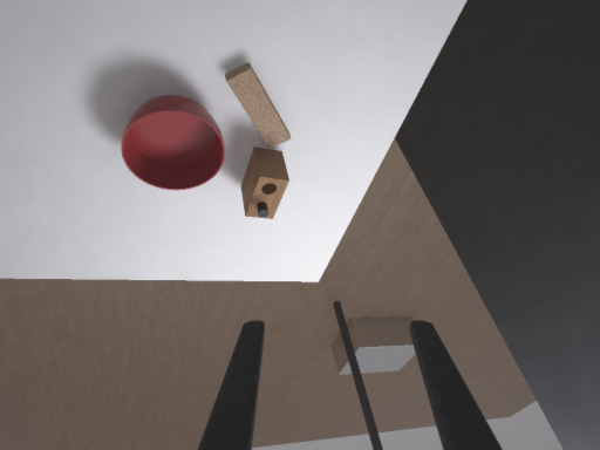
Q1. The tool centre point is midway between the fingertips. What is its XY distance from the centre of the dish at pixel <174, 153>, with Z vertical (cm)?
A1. 18.9

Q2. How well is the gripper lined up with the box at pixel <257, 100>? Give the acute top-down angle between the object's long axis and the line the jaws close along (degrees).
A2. 68

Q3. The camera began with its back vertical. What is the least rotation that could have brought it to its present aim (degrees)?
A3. 40

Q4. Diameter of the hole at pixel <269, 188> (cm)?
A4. 1.8

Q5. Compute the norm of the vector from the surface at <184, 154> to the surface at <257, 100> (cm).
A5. 11.2

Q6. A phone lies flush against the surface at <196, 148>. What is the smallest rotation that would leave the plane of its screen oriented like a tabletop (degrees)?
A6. 0

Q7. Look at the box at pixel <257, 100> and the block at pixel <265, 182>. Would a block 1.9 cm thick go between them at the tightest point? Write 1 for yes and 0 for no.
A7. 0

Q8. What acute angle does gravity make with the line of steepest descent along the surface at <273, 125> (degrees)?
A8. 89

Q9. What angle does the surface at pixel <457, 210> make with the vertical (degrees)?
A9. 0

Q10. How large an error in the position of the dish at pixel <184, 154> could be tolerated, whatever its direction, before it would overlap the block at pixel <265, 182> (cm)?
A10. 4.0

